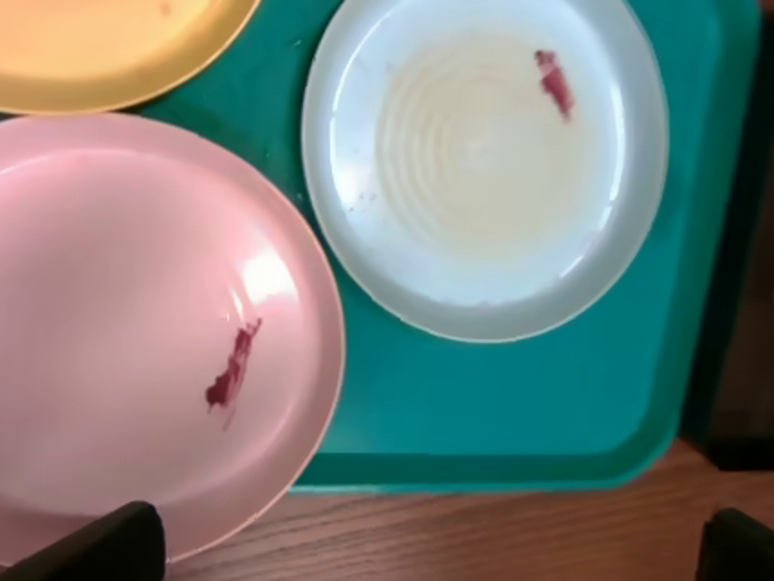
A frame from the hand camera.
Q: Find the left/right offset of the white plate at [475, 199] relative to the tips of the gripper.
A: 0.022 m right
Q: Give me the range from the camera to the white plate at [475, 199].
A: around 0.296 m
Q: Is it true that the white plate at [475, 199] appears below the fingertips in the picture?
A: no
